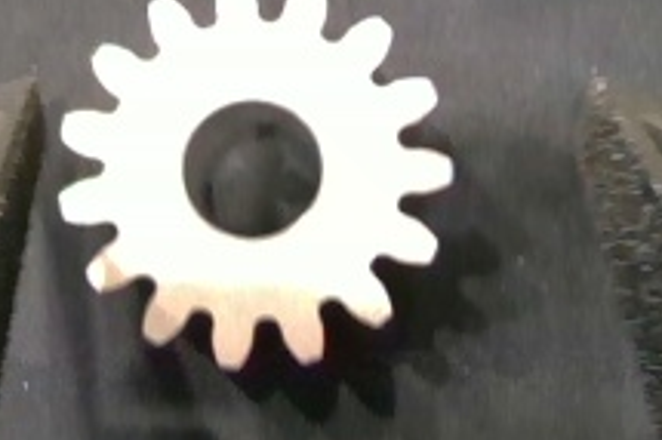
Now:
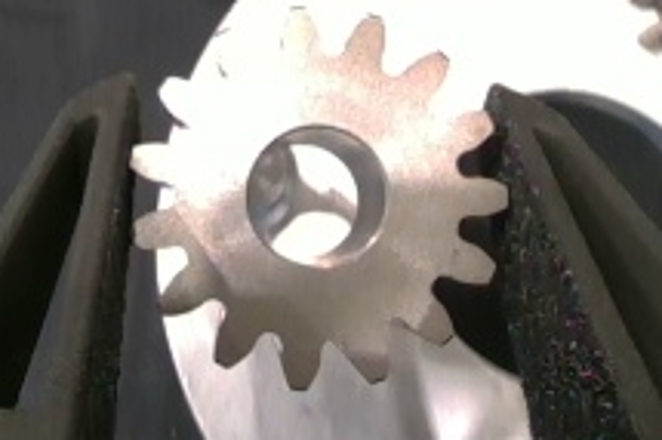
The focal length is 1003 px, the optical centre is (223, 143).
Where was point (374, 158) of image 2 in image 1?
moved
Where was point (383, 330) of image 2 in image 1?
moved
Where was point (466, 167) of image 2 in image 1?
on the gripper
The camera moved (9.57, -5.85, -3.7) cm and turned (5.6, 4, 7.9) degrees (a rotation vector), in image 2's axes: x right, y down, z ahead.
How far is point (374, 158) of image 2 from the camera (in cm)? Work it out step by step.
Match in image 1: it moved, so can't triangulate
Depth ≈ 10.6 cm
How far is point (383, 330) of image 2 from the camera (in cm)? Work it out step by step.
Match in image 1: it moved, so can't triangulate
Depth ≈ 10.3 cm
